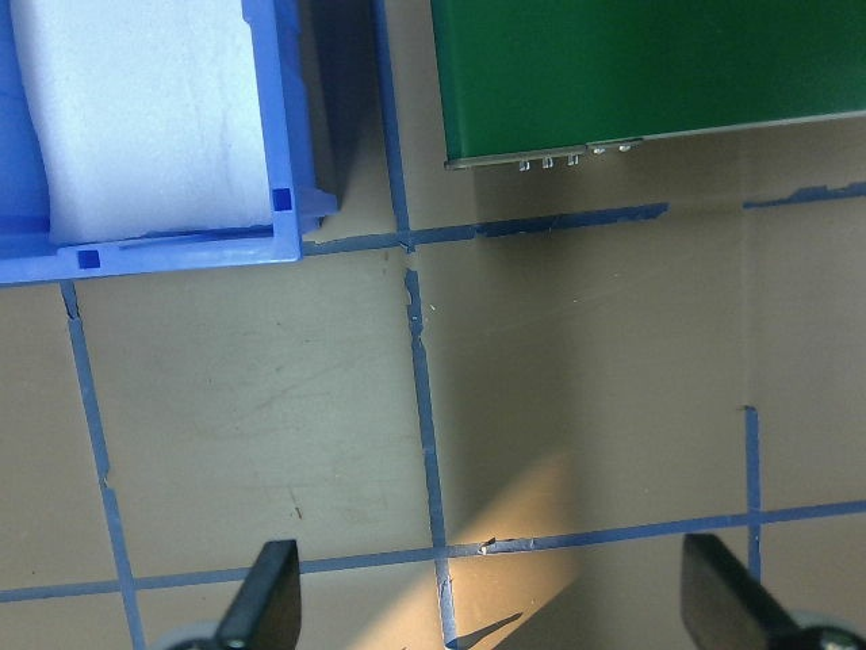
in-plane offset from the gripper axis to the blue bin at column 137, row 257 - 154 mm left and 74 mm up
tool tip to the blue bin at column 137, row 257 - 223 mm
